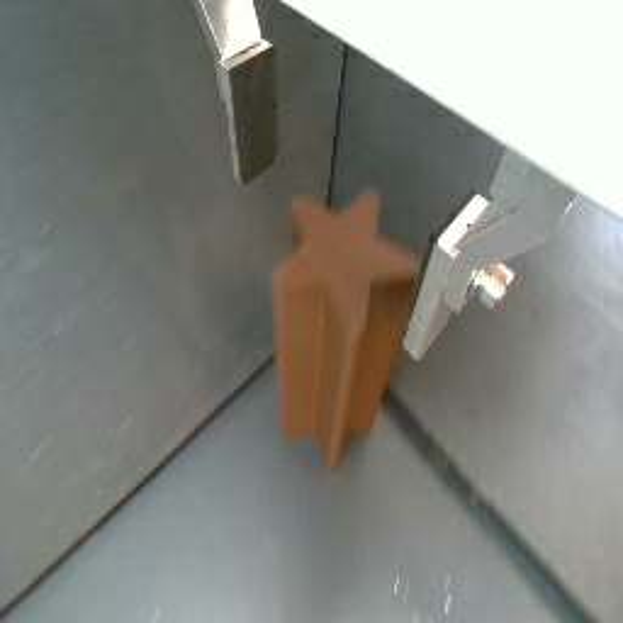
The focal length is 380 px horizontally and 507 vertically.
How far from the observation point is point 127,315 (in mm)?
186

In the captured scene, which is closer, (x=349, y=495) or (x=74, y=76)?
(x=74, y=76)

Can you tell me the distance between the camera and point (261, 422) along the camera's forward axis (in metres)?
0.218

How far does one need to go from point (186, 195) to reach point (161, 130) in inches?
1.03

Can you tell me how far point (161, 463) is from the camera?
0.200 m

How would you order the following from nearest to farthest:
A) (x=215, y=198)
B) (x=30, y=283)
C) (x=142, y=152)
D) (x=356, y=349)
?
(x=356, y=349)
(x=30, y=283)
(x=142, y=152)
(x=215, y=198)

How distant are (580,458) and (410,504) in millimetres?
80

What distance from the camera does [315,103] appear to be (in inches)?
9.20

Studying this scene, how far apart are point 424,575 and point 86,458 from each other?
168mm

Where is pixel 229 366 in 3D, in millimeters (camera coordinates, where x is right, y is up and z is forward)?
(-42, -22, 215)

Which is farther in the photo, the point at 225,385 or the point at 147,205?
the point at 225,385

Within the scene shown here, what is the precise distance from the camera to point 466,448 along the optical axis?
196mm

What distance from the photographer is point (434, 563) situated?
187 millimetres

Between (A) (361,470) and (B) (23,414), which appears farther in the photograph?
(A) (361,470)

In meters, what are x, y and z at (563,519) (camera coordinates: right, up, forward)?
(0.120, -0.071, 0.174)

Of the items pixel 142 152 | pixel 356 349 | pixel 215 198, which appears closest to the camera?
pixel 356 349

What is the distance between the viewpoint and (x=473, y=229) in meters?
0.098

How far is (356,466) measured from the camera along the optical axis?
0.683 feet

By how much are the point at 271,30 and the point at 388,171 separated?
90mm

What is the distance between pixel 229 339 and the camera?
21.4 cm

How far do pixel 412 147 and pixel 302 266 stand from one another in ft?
0.384

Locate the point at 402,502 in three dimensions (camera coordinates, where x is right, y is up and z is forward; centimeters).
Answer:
(5.2, -7.4, 20.0)

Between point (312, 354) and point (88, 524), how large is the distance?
126 mm
